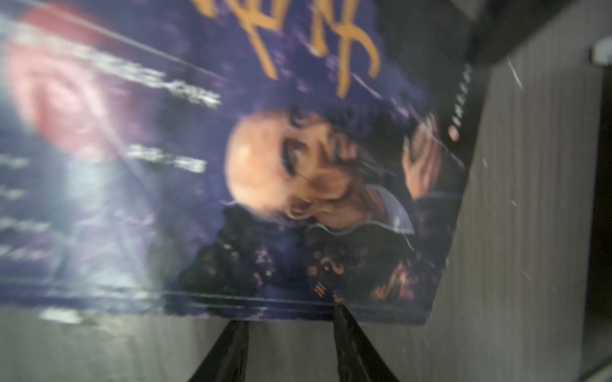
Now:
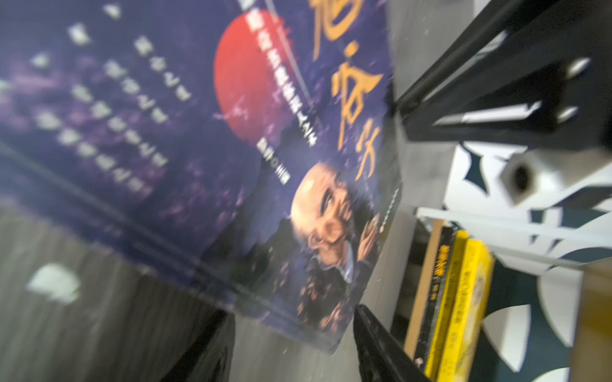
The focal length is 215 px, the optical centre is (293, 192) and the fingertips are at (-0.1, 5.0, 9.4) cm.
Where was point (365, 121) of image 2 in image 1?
[309, 3]
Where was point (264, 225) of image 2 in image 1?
[199, 227]
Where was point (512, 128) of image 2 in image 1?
out of view
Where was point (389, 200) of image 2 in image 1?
[453, 84]
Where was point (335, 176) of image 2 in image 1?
[286, 117]
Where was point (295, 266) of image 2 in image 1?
[281, 249]
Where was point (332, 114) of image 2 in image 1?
[226, 43]
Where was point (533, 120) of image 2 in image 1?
out of view
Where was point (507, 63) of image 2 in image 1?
out of view
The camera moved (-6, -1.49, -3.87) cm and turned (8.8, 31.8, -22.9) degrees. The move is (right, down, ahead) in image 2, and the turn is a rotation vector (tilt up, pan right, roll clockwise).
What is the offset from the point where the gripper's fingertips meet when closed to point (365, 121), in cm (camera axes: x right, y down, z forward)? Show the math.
Match in image 1: (309, 3)
Lens distortion: small
With the camera's turn undone = (309, 3) rotated by (-8.8, -31.8, 22.9) degrees = (255, 47)
Parallax in x = 255 - 365 = -110 px
Pixels from centre = 255 - 293 = -38 px
Depth = (focal length × move right - pixels from centre × move ahead) / parallax = (215 × (-6) - (-38) × (-3.87)) / (-110) = (-1290 - 147.06) / (-110) = -1437.06 / (-110) = 13.1 cm
Right of the camera ≈ 4.4 cm
Down from the camera ≈ -4.1 cm
Offset = (right, down, depth) - fingertips = (4.4, -4.1, 13.1) - (-0.1, 5.0, 9.4) = (4.5, -9.1, 3.7) cm
If I closed now, would that point be between the fingertips? no
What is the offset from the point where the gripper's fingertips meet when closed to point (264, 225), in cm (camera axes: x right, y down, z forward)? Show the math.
Match in image 1: (199, 227)
Lens distortion: small
With the camera's turn undone = (199, 227) rotated by (-8.8, -31.8, 22.9) degrees = (-47, 194)
Parallax in x = -47 - 264 = -311 px
Pixels from centre = -47 - 293 = -340 px
Depth = (focal length × move right - pixels from centre × move ahead) / parallax = (215 × (-6) - (-340) × (-3.87)) / (-311) = (-1290 - 1315.8) / (-311) = -2605.8 / (-311) = 8.4 cm
Right of the camera = (x - centre x) × depth / focal length = (264 - 293) × 8.4 / 215 = -1.1 cm
Down from the camera = (y - centre y) × depth / focal length = (225 - 192) × 8.4 / 215 = 1.3 cm
Offset = (right, down, depth) - fingertips = (-1.1, 1.3, 8.4) - (-0.1, 5.0, 9.4) = (-1.0, -3.7, -1.0) cm
If I closed now, would that point be between the fingertips? no
